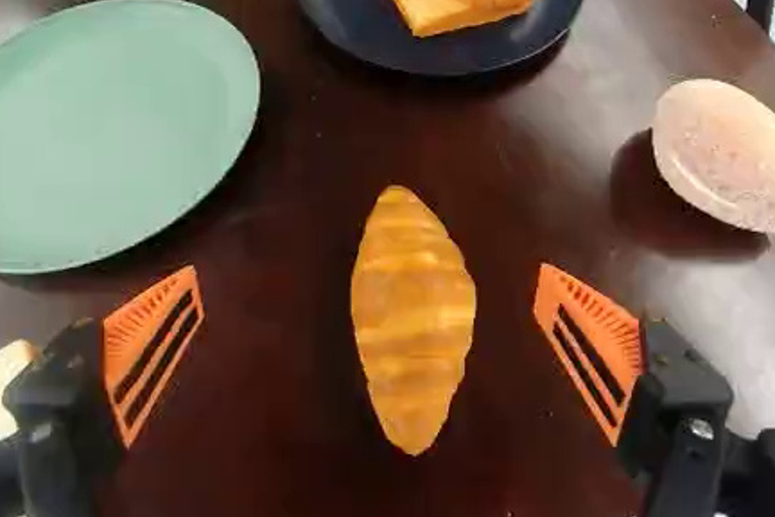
(1) I'm wondering whether the croissant @ (415, 316) is less wide than 0.13 m.
(1) Yes
(2) No
Solution: 1
(2) How do the croissant @ (415, 316) and the green plate @ (85, 133) compare, which is closer to the camera?
(1) the green plate
(2) the croissant
Solution: 2
(3) What distance is there between the green plate @ (85, 133) and the pale oval roll @ (747, 160)?
(1) 0.433 m
(2) 1.865 m
(3) 3.872 m
(4) 0.899 m
Solution: 1
(4) Report the depth value at the dark wooden table @ (280, 480).
(1) 0.045 m
(2) 0.465 m
(3) 0.098 m
(4) 0.214 m
Solution: 4
(5) How far is the orange slice @ (427, 11) away from the dark wooden table @ (280, 480)?
(1) 0.525 m
(2) 0.820 m
(3) 0.336 m
Solution: 3
(6) Estimate how far from the lens the pale oval roll @ (747, 160) is.
(1) 0.144 m
(2) 0.238 m
Solution: 2
